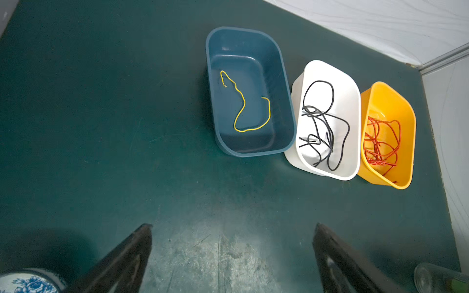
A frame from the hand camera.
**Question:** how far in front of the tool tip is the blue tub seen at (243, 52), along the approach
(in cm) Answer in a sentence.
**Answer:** Looking down the gripper's axis, the fingertips are behind the blue tub seen at (243, 52) by 36.9 centimetres.

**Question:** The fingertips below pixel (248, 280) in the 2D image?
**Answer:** No.

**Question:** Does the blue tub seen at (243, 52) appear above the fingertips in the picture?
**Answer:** Yes.

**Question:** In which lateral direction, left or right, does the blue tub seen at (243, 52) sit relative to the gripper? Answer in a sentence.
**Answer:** Horizontally, the blue tub seen at (243, 52) is offset from the gripper to the right.

